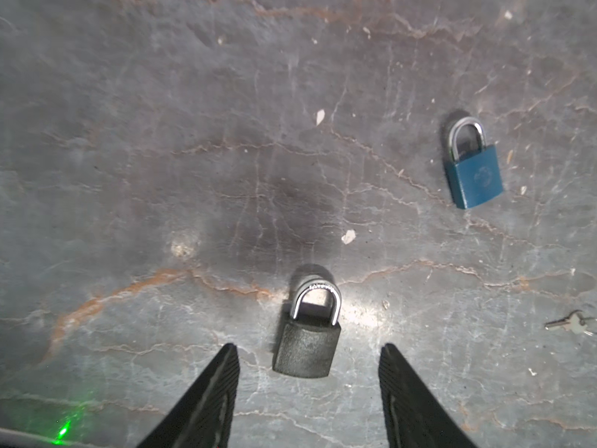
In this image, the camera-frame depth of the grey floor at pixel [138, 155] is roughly 116 mm.
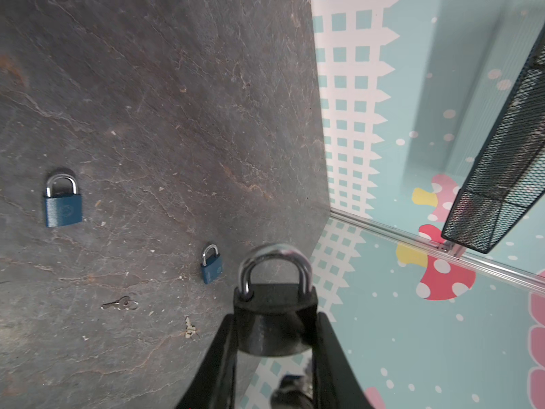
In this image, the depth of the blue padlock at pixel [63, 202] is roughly 193 mm.
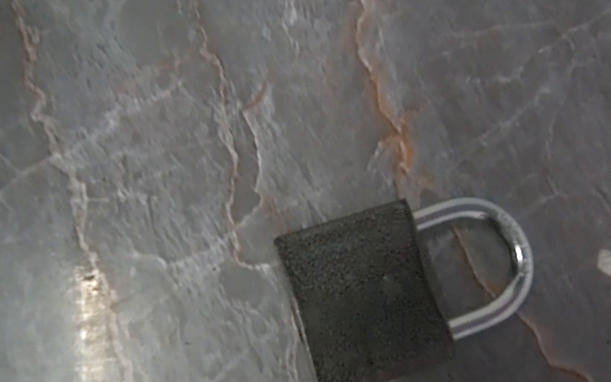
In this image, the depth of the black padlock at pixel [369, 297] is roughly 94 mm.
